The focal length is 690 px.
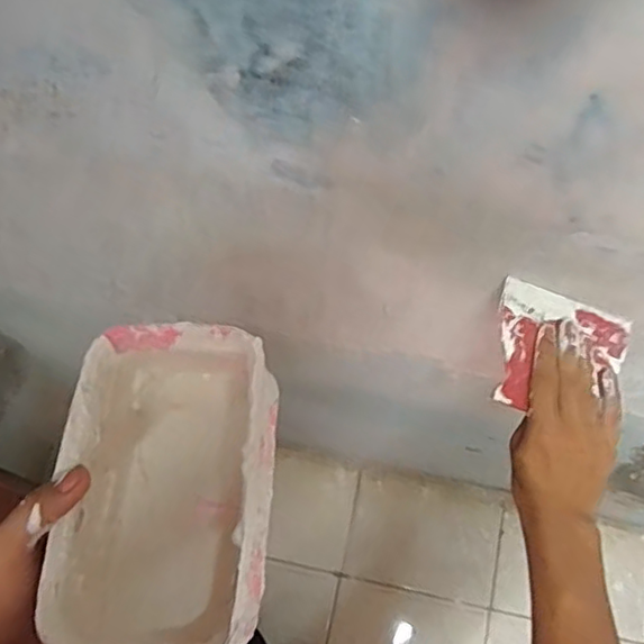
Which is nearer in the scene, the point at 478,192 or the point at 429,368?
the point at 478,192

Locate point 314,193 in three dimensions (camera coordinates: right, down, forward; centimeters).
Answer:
(-0.6, -9.9, 53.3)

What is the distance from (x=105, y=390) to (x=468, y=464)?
103.5cm

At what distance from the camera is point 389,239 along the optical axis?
0.577 m

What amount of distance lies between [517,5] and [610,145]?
116 mm

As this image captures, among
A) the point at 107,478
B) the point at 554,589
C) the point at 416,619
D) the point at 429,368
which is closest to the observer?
the point at 107,478

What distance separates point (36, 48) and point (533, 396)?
0.444 meters

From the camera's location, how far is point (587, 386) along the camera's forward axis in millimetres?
567

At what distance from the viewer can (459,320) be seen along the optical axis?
0.681 metres

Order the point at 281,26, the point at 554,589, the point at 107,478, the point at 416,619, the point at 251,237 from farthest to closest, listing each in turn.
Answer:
the point at 416,619 > the point at 251,237 > the point at 554,589 > the point at 107,478 > the point at 281,26

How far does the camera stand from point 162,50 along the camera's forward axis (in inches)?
16.67

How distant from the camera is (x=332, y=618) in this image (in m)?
1.324

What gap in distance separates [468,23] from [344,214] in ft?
0.708

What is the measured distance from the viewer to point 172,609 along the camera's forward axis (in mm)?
412

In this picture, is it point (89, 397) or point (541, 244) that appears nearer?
point (89, 397)

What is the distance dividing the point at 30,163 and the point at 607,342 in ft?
1.712

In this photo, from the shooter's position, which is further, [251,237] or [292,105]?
[251,237]

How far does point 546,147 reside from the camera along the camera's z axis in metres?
0.429

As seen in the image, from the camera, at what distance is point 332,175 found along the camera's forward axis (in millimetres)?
506

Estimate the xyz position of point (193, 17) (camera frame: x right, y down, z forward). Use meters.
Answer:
(-0.073, -0.173, 0.393)

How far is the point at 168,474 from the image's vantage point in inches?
17.46

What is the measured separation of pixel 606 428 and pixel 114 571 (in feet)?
1.280

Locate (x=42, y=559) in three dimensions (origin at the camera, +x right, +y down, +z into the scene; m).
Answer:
(-0.151, 0.128, 0.369)
